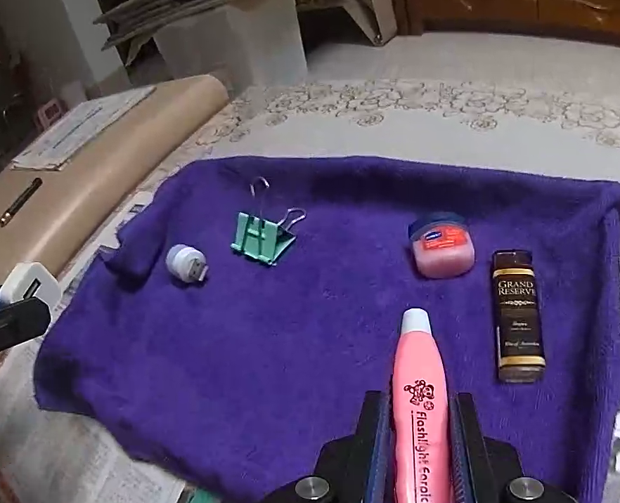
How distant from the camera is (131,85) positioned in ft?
9.663

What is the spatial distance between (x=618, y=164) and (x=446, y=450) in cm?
29.1

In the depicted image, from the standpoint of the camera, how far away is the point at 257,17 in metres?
1.357

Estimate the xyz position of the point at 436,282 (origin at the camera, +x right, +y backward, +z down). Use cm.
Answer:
(7.0, -23.2, 1.7)

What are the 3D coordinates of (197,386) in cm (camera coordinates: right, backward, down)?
(-6.7, -23.6, 7.5)

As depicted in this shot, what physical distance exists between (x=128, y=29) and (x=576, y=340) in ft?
5.855

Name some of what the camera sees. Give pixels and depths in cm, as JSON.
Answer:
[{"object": "pink flashlight earpick", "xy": [421, 435], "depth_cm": 10.4}, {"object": "pink jar", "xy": [442, 246], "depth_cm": 22.8}]

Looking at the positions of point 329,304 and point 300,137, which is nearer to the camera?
point 329,304

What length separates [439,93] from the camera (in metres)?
0.420

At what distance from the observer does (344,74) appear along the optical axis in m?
1.685

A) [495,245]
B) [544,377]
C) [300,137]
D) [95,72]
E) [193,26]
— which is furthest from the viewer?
[95,72]

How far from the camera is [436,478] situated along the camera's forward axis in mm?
96

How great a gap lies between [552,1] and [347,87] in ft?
5.199

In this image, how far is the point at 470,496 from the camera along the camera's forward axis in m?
0.067

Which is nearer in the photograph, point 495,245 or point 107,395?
point 107,395

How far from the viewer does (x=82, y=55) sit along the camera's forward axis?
290.3cm

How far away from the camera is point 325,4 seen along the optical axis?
1.897 meters

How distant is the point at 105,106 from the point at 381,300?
24.17 inches
